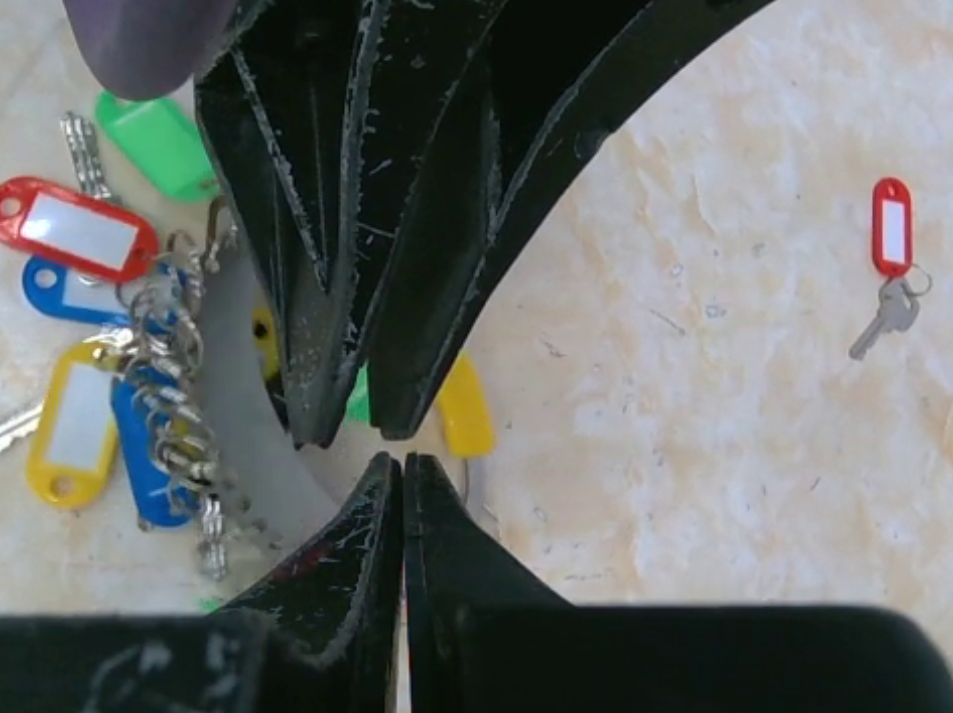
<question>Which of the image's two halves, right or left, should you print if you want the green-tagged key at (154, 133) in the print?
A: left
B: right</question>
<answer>A: left</answer>
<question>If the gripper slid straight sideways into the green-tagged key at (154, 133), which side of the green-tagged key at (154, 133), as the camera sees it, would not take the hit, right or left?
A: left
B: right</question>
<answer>A: left</answer>
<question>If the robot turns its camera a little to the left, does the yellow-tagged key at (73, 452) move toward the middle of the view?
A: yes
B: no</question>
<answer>A: yes</answer>
